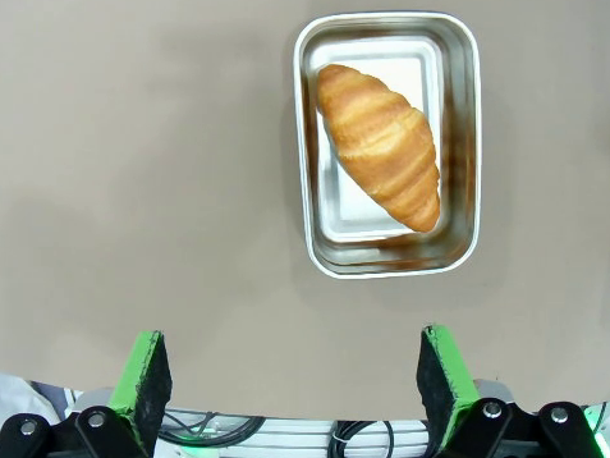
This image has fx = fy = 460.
So how far is the surface at 317,44 from the surface at 599,210? Use mm. Just the number. 299
am i right that the surface at 399,438 is further from camera than the surface at 599,210 yep
Distance from the surface at 88,234 to the surface at 531,76? Use mm. Just the number. 405
Find the distance between the surface at 408,388 and the camera. Use mm. Just the number. 431
I need the actual distance from the surface at 587,37 to the surface at 408,388, not the on-screen one. Use mm. Just the number. 367
In this picture, how far from the camera is the surface at 88,234? Use mm. Just the number. 381
Where along the depth axis is the surface at 531,76, counting from the camera? Use mm. Just the number. 342
Give me the depth of the surface at 587,37. Use mm. Just the number. 330
